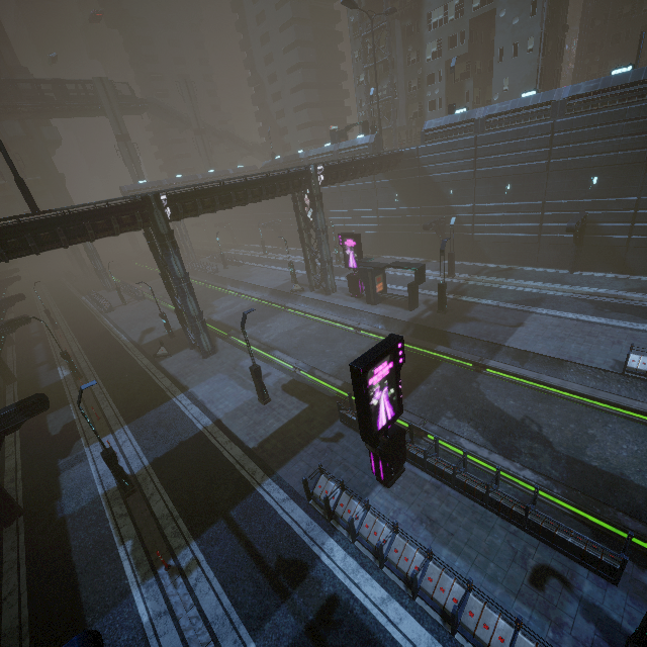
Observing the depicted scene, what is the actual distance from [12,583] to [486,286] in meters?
33.3

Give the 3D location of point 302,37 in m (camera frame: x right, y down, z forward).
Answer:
(-3.58, -49.30, 55.84)

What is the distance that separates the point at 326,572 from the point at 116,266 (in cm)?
8174

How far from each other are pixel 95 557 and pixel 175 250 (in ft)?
55.5

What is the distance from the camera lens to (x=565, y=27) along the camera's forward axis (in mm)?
37500

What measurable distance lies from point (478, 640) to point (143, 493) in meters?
13.7

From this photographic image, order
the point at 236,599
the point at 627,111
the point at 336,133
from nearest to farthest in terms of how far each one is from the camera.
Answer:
the point at 236,599 < the point at 627,111 < the point at 336,133

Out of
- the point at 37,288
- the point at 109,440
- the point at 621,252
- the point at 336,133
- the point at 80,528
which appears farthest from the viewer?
the point at 37,288

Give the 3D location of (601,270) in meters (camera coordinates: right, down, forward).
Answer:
(23.24, -4.45, 27.09)

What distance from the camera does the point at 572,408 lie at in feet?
53.2

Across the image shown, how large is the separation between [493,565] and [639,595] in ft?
11.6

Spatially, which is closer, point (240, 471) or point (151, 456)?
point (240, 471)

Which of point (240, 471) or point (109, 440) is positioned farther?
point (109, 440)

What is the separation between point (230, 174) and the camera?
57625mm

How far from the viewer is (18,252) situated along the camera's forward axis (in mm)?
16641

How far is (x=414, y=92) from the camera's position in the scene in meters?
45.1

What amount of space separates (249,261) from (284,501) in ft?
147

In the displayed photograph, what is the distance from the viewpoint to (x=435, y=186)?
112 ft

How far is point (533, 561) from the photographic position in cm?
989

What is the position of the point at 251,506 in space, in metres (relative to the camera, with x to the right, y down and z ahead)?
(-2.93, 7.45, 13.13)

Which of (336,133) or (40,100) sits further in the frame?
(40,100)

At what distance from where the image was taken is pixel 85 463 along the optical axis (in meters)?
17.0

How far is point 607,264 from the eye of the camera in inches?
1049
